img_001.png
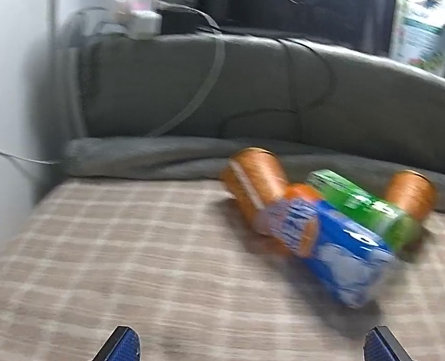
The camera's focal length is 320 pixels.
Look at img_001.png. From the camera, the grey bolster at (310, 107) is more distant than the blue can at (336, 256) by 8 inches.
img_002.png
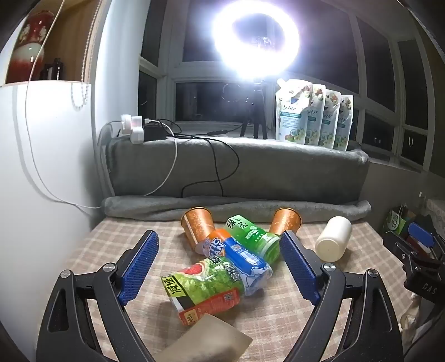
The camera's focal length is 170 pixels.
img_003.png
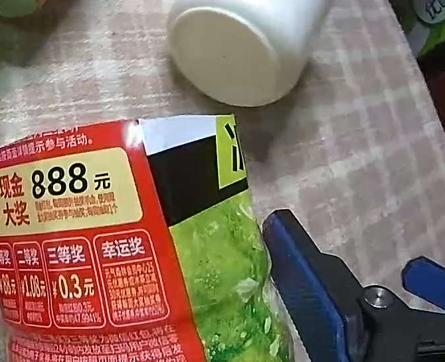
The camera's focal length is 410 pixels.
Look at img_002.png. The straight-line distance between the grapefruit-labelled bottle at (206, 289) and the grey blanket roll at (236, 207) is 10 inches.
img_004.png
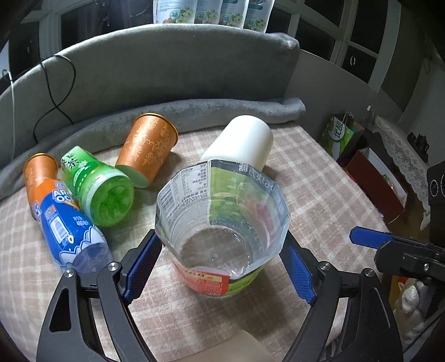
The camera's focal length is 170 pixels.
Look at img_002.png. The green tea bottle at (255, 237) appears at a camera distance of 12 inches.
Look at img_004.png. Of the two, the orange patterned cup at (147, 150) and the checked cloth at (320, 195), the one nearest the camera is the orange patterned cup.
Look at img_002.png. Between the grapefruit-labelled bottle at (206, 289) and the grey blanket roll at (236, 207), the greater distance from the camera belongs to the grey blanket roll.
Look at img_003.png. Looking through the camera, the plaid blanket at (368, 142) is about 11 inches away.
